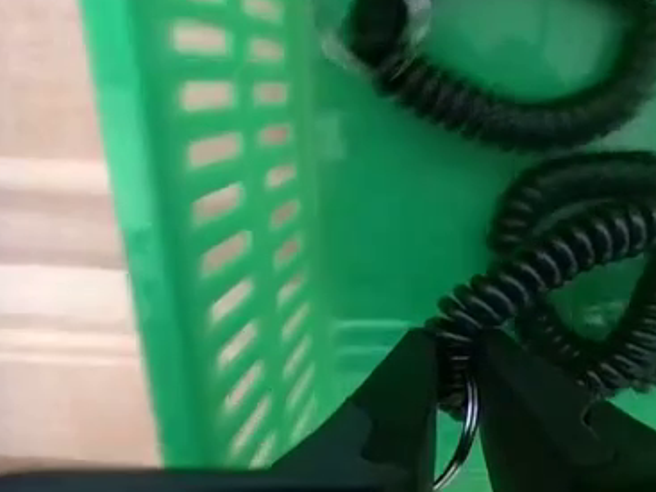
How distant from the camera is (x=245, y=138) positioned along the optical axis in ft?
0.326

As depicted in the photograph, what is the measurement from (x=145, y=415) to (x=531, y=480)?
102 mm

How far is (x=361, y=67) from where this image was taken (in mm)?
109

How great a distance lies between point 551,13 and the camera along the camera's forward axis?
108mm

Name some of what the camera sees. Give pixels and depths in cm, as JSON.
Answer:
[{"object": "green basket", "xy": [151, 199], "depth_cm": 7.8}]

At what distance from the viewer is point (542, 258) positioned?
0.103 meters

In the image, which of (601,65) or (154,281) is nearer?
(154,281)

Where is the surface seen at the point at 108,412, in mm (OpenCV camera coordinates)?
(-52, 40, 144)

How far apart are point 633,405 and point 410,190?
7.2 cm

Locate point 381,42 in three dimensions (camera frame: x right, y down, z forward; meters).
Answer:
(0.010, -0.038, 0.107)

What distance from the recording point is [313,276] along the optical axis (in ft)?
0.415

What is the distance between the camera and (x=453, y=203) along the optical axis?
120mm

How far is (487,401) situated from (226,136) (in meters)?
0.058

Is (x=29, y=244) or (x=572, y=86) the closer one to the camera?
(x=572, y=86)

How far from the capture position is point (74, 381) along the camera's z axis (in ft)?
0.468

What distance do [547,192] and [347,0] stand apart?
0.053 m

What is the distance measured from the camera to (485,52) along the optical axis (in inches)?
4.39

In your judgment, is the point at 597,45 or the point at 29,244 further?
the point at 29,244
